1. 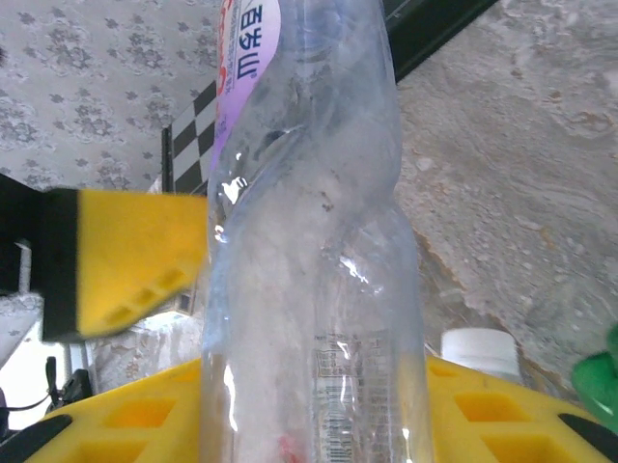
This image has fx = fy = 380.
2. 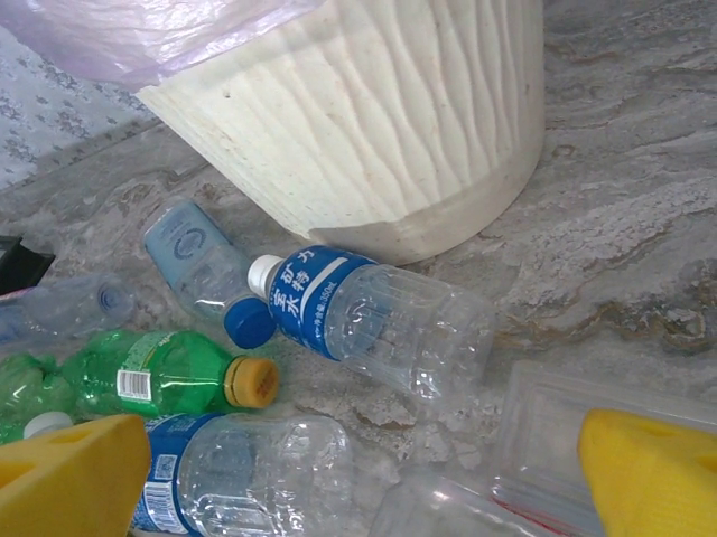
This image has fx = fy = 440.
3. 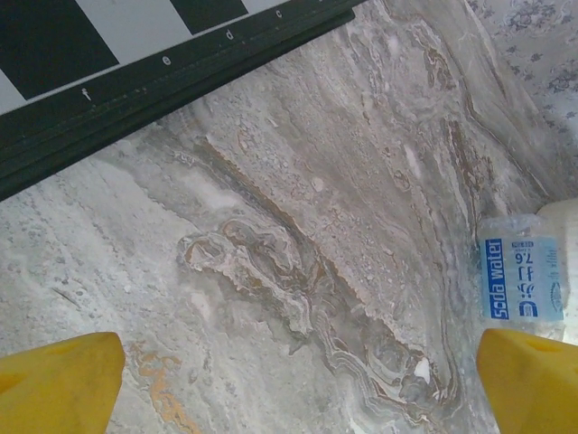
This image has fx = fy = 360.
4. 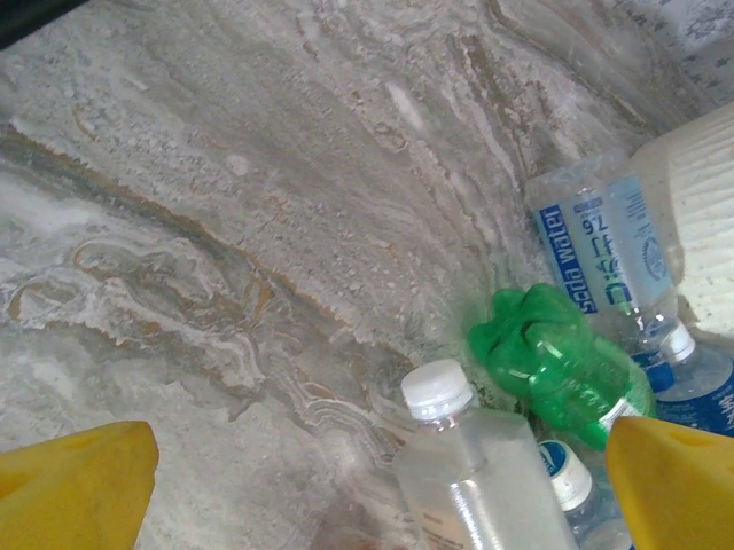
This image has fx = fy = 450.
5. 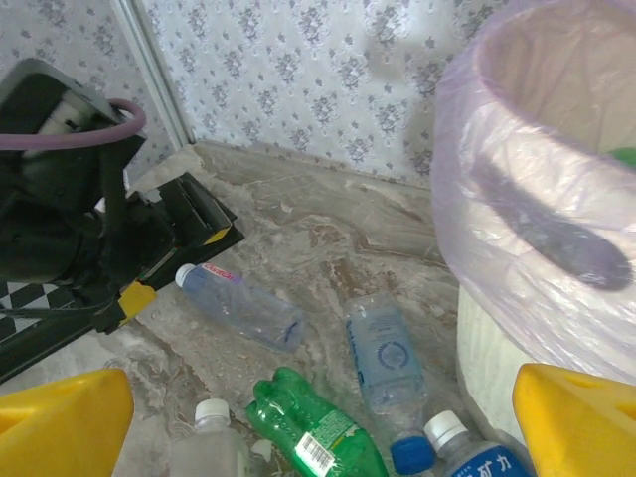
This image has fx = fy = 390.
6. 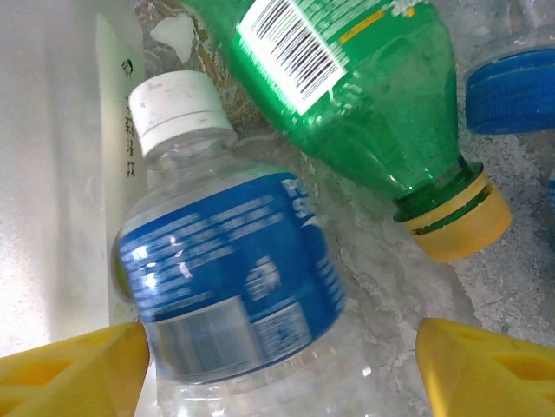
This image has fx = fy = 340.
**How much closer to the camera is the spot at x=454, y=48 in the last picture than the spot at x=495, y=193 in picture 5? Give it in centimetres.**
2.8

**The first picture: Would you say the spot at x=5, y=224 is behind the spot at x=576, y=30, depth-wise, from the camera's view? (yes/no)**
No.

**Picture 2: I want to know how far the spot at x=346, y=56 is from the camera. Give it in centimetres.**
16.5

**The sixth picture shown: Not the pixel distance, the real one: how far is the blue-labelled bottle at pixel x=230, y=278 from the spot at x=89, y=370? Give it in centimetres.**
3.4

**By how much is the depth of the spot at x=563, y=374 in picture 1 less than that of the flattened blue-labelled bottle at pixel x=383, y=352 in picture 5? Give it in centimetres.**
18.6

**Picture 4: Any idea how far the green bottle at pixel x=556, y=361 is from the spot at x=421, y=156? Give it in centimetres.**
13.9

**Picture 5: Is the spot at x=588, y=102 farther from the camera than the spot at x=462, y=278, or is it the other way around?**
spot at x=588, y=102

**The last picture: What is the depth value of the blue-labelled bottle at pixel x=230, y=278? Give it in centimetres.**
8.2

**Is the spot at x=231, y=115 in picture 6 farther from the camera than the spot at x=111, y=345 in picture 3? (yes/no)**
Yes.

